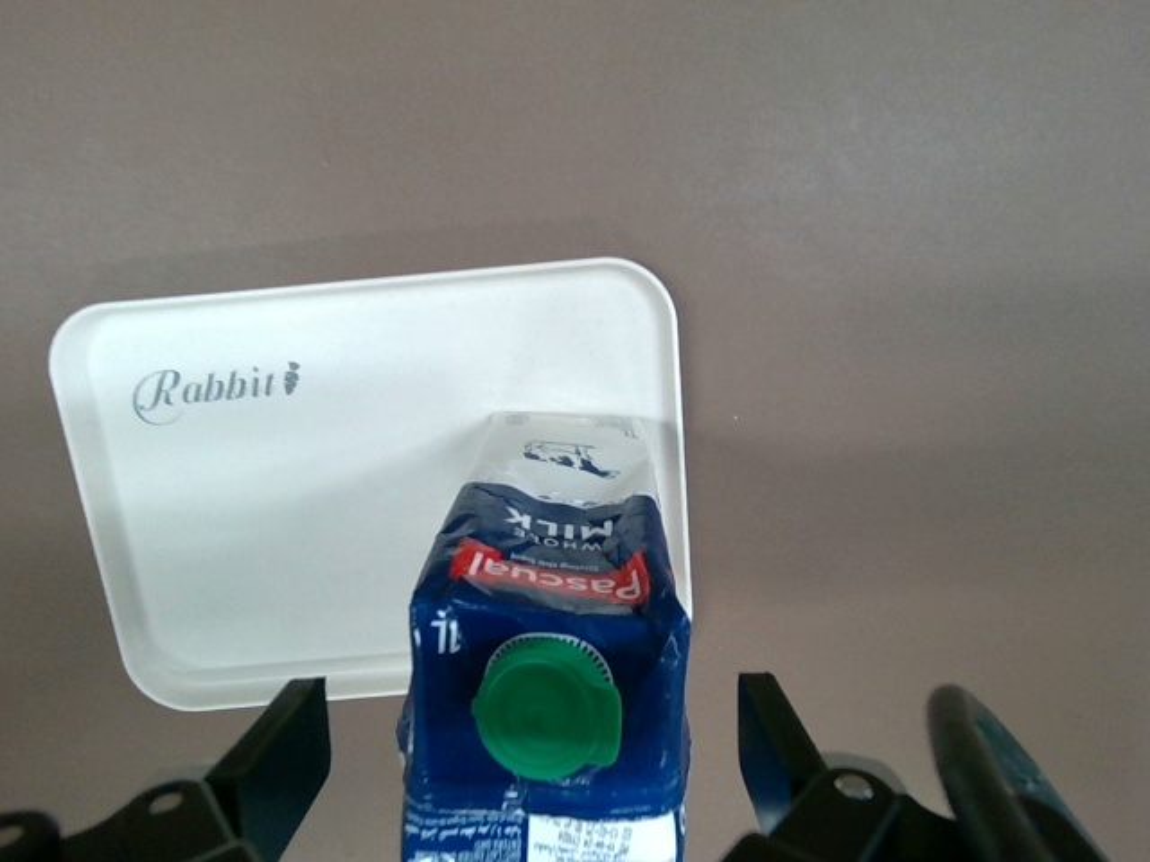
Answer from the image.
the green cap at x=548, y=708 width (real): 0.034 meters
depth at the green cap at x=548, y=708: 0.161 meters
